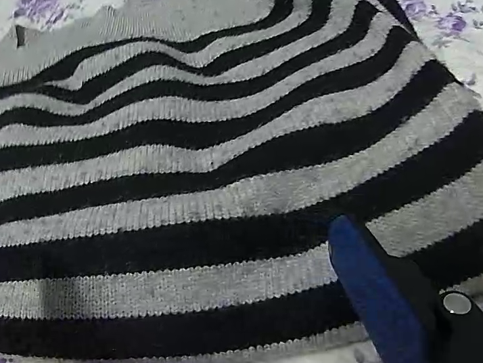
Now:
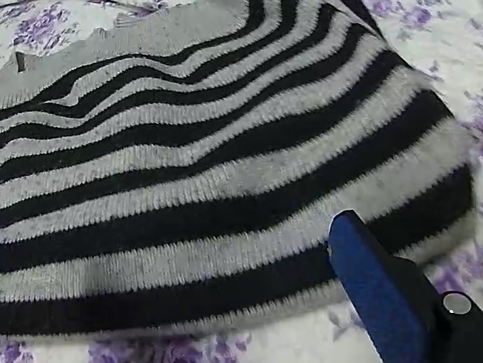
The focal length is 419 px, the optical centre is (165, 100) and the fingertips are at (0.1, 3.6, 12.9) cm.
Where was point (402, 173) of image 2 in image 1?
[449, 203]
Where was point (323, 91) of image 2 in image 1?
[361, 100]
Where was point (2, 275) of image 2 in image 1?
out of view
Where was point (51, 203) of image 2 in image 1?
[48, 204]
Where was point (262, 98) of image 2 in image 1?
[292, 101]
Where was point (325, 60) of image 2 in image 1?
[361, 63]
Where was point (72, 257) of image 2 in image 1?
[71, 272]
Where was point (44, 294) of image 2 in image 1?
[38, 312]
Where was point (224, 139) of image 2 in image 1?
[249, 146]
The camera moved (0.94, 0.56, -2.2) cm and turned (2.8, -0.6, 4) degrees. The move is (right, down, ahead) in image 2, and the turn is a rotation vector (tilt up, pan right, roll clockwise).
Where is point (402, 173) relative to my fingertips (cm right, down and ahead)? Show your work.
Same point in image 1: (449, 203)
Lens distortion: too large to triangulate
Estimated depth ≈ 12.1 cm
Right of the camera ≈ 7.8 cm
Down from the camera ≈ 2.4 cm
From the fingertips = (right, down, depth) - fingertips = (7.8, 2.4, 12.1) - (0.1, 3.6, 12.9) = (7.7, -1.2, -0.8) cm
Would the fingertips close on that exact spot? no
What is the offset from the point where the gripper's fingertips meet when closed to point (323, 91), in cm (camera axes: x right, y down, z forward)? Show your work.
Same point in image 1: (361, 100)
Lens distortion: too large to triangulate
Estimated depth ≈ 16.9 cm
Right of the camera ≈ 6.7 cm
Down from the camera ≈ -0.4 cm
From the fingertips = (right, down, depth) - fingertips = (6.7, -0.4, 16.9) - (0.1, 3.6, 12.9) = (6.6, -4.0, 4.0) cm
Would the fingertips close on that exact spot? no
